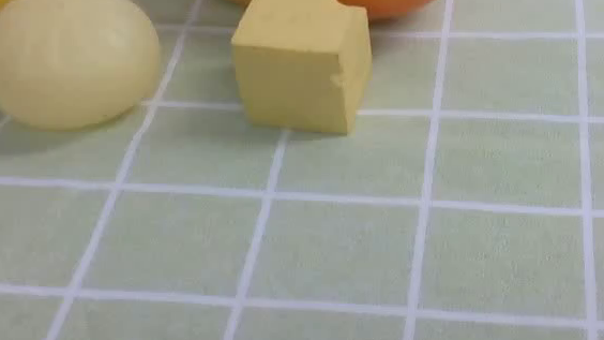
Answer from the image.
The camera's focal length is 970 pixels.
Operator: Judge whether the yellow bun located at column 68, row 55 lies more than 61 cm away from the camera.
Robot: Nope
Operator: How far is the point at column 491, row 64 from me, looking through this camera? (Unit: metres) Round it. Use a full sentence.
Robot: The distance between the lens and the point at column 491, row 64 is 0.32 m.
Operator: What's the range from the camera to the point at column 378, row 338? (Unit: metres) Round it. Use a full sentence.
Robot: The point at column 378, row 338 lies at roughly 0.26 m from the camera.
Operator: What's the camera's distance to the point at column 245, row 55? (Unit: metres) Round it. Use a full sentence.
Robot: From the lens, the point at column 245, row 55 is about 0.30 m away.
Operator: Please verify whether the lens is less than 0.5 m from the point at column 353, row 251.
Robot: Yep
